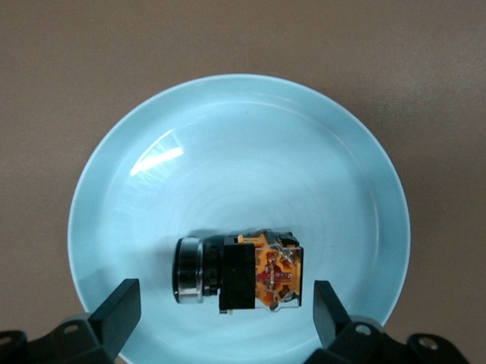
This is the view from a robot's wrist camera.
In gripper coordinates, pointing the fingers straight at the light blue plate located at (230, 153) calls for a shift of 0.2cm to the right and 8.0cm up.
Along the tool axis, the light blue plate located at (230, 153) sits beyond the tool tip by 0.9cm.
